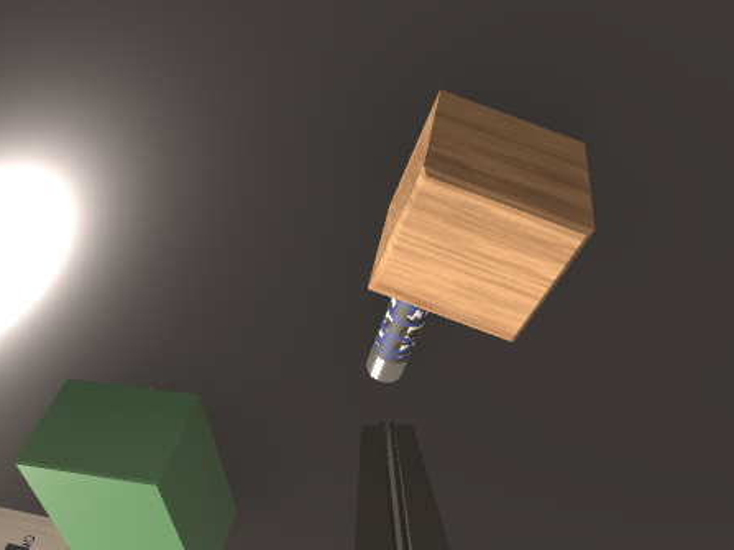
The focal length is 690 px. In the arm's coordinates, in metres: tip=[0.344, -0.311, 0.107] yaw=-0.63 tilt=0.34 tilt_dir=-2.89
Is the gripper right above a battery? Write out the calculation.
Battery: at (394, 340)
Going straight down, the gripper lands at: (405, 346)
Offset right in the picture ≈ -0.003 m
Offset up in the picture ≈ 0.003 m
Picture right, in the arm's axes = (cos(yaw), sin(yaw)) = (cos(-0.63), sin(-0.63)) = (0.808, -0.589)
Picture up, in the arm's axes = (-sin(yaw), cos(yaw)) = (0.589, 0.808)
Move = offset right × picture right + offset up × picture up = -0.003 × (0.808, -0.589) + 0.003 × (0.589, 0.808) = (-0.001, 0.004) m
Goal = tip + move = (0.344, -0.311) + (-0.001, 0.004) = (0.343, -0.307) m
Length of the move = √((-0.001)² + 0.004²) = 0.004 m
Lined up (within 0.02 m)? 0.004 < 0.02, so yes
